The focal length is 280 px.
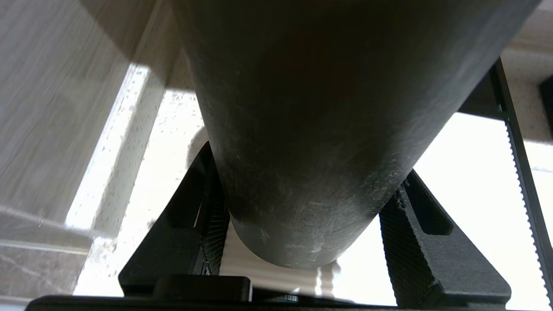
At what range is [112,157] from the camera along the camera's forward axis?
0.686ft

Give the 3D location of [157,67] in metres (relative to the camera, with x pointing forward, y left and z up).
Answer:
(0.265, 0.113, 0.087)

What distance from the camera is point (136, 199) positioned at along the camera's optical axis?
0.768ft

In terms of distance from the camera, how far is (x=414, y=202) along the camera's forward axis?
12.7 centimetres

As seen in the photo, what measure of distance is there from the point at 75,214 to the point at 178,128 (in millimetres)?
112

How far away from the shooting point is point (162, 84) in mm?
277

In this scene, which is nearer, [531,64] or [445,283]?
[445,283]

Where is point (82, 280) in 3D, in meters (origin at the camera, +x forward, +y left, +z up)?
(0.205, 0.143, -0.090)

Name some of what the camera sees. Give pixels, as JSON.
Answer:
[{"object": "dark grey cup", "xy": [302, 129]}]

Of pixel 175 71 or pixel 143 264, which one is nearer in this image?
pixel 143 264

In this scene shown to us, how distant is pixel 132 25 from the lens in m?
0.237

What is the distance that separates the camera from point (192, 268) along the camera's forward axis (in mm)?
97

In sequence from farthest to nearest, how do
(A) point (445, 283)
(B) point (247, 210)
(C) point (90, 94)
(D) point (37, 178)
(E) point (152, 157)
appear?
1. (E) point (152, 157)
2. (C) point (90, 94)
3. (D) point (37, 178)
4. (B) point (247, 210)
5. (A) point (445, 283)

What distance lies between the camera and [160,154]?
253 millimetres

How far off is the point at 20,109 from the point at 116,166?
0.078 metres

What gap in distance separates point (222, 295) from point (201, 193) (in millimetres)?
51

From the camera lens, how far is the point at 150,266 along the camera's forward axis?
97 millimetres

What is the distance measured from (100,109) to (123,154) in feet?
0.120
